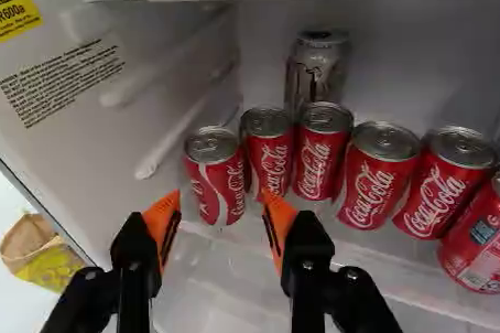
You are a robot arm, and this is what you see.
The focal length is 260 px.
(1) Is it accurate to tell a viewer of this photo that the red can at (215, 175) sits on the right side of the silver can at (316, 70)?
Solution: no
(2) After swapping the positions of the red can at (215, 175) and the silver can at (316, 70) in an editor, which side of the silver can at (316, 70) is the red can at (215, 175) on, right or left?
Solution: right
